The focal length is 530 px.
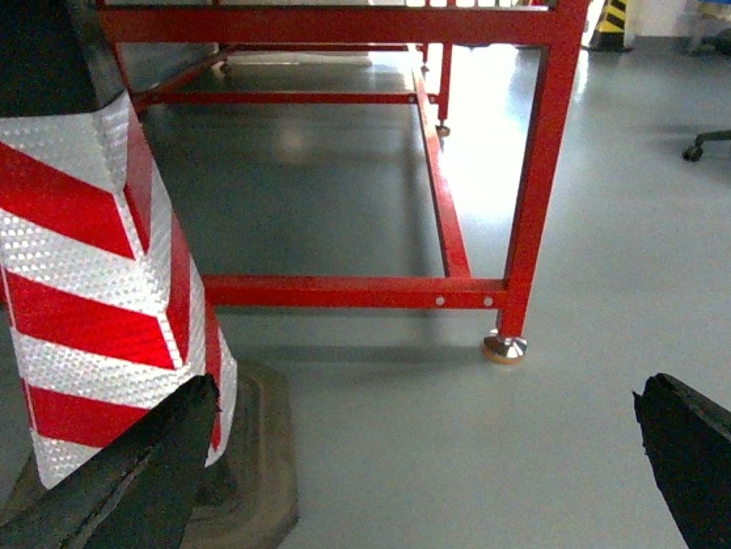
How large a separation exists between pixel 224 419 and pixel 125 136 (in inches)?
14.07

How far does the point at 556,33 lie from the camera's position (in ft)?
2.079

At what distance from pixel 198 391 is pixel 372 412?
30.62 inches

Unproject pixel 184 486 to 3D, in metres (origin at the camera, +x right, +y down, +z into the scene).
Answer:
(-0.030, 0.035, 0.086)

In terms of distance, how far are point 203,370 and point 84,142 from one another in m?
0.285

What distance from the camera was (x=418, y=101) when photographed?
1959 millimetres

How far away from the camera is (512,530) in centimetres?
66.9

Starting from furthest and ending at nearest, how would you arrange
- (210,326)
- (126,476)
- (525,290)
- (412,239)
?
(412,239), (525,290), (210,326), (126,476)

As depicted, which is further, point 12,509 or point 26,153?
point 12,509

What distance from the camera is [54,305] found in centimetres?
51.5

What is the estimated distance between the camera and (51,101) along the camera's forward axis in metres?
0.445

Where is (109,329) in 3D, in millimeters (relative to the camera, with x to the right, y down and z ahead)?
(-258, 56, 534)

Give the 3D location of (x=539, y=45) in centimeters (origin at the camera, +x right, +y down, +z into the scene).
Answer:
(21.4, -28.4, 63.9)

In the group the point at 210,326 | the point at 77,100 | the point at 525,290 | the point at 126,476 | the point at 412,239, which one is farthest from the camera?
the point at 412,239

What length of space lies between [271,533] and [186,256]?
353 millimetres

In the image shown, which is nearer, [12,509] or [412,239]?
[12,509]

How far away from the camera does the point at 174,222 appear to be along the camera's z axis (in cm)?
60.0

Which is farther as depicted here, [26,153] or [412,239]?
[412,239]

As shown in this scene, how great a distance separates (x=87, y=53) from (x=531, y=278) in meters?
0.679

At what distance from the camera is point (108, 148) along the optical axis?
47.1 cm

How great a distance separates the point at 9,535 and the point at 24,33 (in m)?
0.484

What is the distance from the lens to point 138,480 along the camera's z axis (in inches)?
2.80

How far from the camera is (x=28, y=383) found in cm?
54.6
